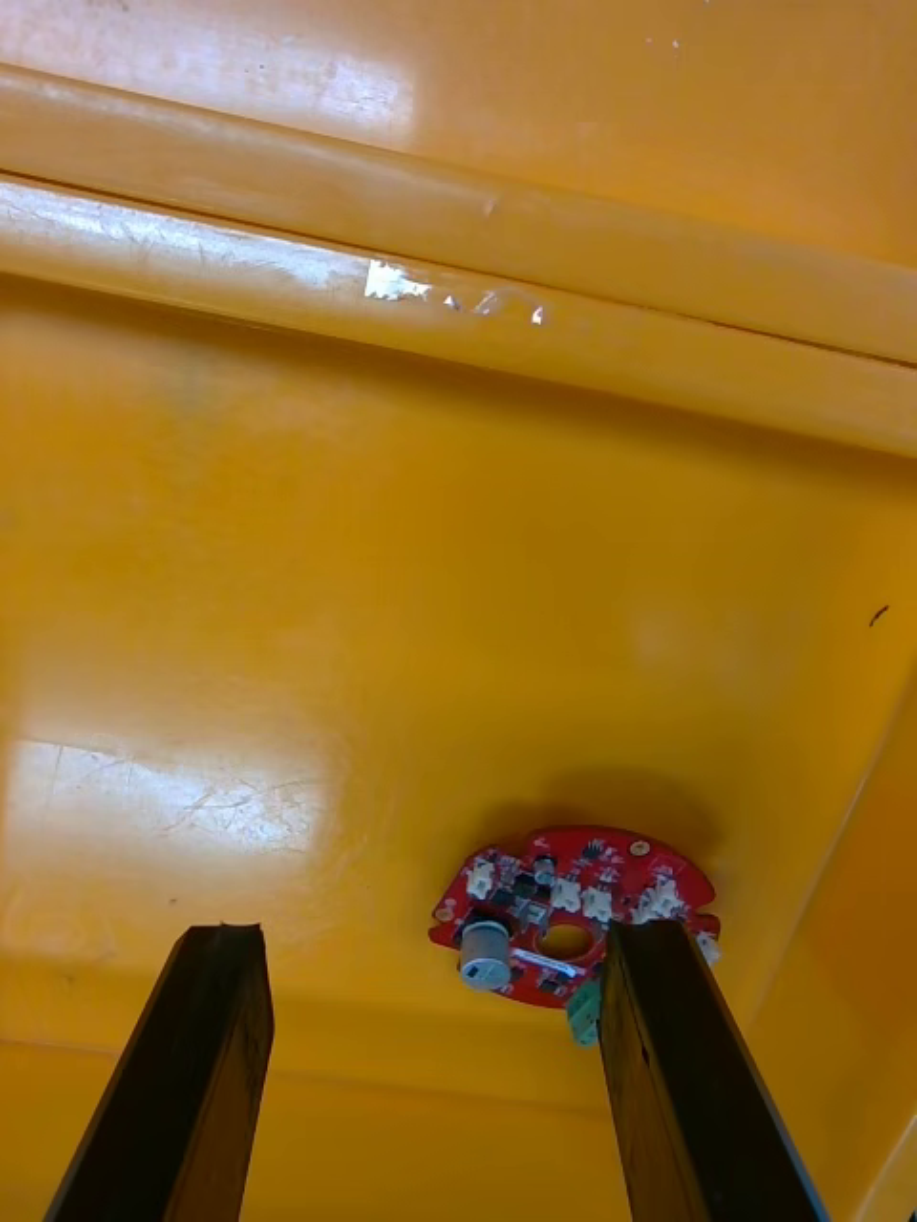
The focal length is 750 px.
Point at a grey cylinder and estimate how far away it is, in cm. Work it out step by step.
Location: (486, 951)
Opposite edges: (461, 955), (509, 955)
Span in pixels = 509 - 461 = 48 px
True span ~ 1.5 cm
Depth = focal length * true span / span in pixels = 750 * 1.5 / 48 = 23.4 cm
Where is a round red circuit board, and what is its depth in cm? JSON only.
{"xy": [558, 905], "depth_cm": 23.7}
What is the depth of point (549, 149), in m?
0.177
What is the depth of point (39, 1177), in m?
0.254
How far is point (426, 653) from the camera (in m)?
0.222
